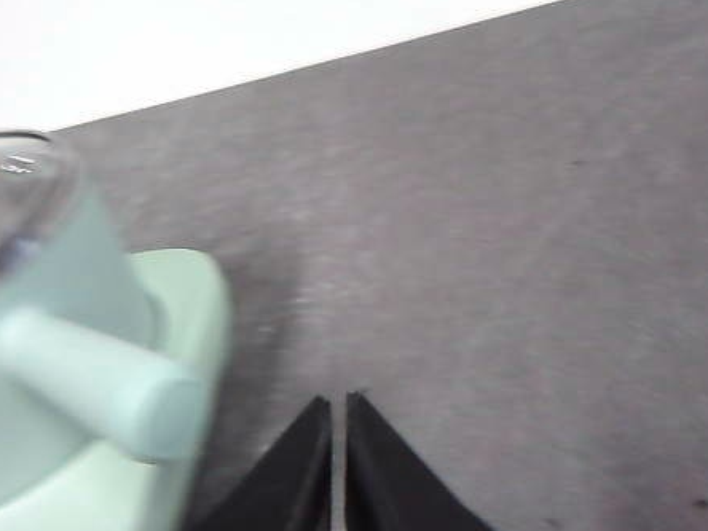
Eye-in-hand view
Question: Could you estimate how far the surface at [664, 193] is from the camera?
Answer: Approx. 41.0 cm.

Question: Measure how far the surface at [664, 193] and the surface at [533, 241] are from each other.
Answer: Approx. 7.8 cm.

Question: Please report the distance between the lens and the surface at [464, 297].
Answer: Approx. 38.6 cm.

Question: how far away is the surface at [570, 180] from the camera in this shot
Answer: Approx. 44.4 cm.

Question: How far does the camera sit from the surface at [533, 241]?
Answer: Approx. 40.7 cm.

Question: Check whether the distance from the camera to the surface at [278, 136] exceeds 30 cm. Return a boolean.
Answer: True

